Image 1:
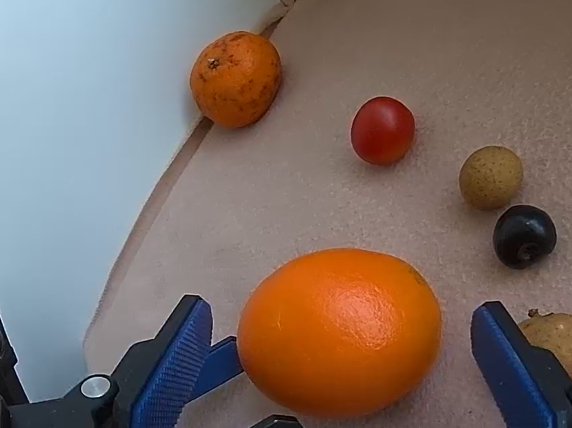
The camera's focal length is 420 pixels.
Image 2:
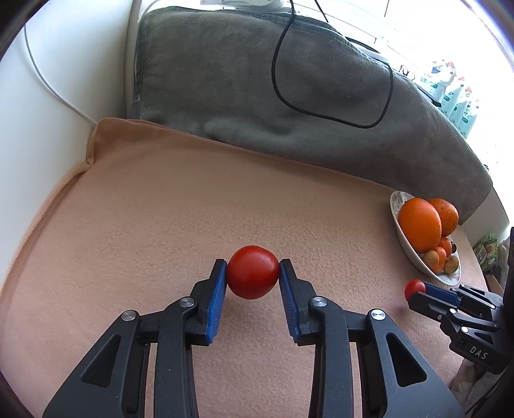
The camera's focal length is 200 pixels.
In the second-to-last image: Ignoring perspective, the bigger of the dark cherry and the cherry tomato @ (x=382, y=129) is the cherry tomato.
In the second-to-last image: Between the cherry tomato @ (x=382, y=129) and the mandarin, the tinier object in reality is the cherry tomato.
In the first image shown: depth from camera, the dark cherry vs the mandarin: closer
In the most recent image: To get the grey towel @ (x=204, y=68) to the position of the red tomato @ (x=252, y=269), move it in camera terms 0.060 metres to the right, 0.208 metres down and 0.083 metres back.
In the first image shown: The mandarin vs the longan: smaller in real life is the longan.
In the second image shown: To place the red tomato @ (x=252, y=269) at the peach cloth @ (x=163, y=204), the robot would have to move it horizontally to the left in the image.
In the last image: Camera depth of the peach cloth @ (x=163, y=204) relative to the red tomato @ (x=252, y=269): farther.
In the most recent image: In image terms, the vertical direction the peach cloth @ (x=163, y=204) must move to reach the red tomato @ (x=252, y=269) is down.
